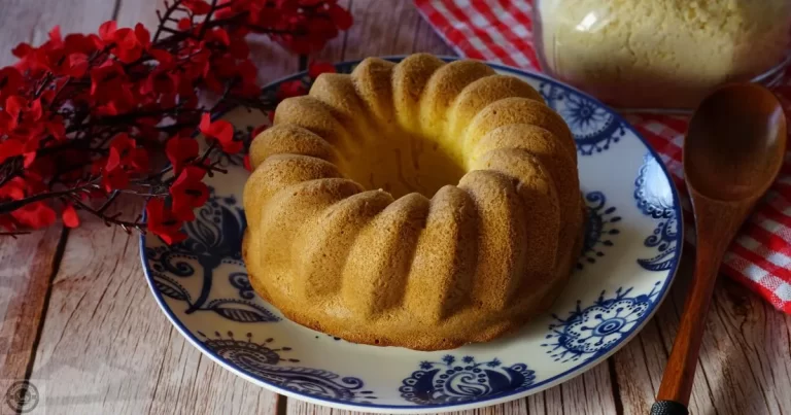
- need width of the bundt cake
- 16.5 centimetres.
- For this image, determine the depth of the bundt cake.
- 62.4 centimetres.
